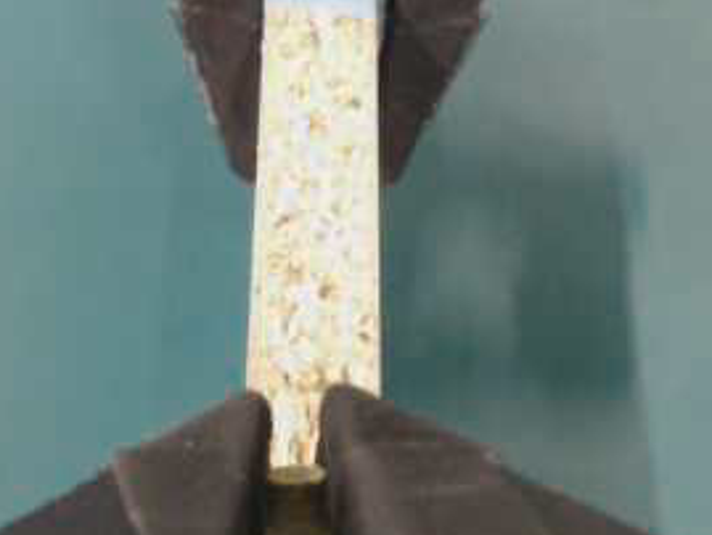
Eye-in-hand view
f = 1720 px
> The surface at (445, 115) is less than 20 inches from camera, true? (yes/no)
Yes
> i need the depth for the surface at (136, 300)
Roughly 10.7 inches
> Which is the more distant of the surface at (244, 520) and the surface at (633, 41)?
The surface at (633, 41)
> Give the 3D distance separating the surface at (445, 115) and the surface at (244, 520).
Roughly 7.2 inches
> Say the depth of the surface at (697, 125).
Roughly 11.8 inches
